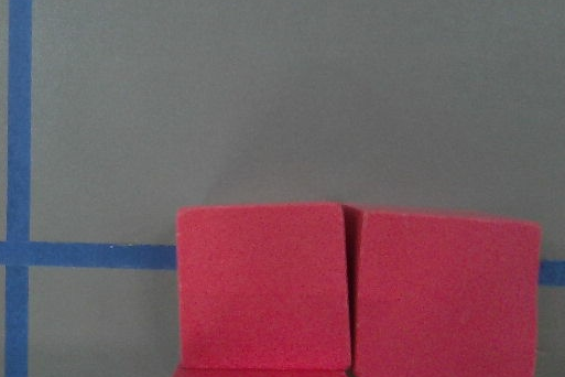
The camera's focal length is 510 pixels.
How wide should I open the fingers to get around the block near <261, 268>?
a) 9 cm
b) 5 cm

b

